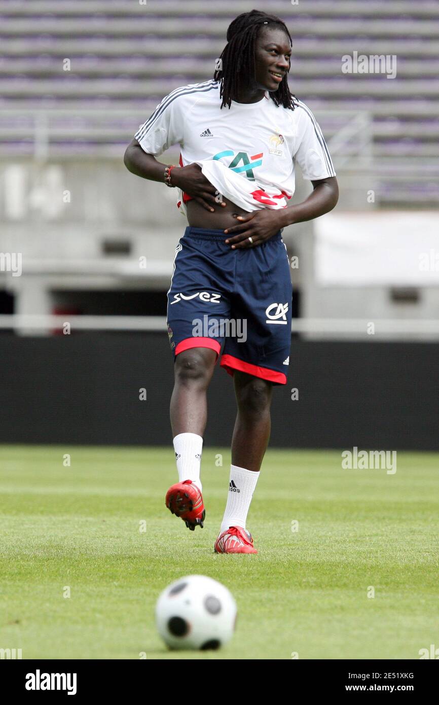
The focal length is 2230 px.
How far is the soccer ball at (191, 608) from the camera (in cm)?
538.7
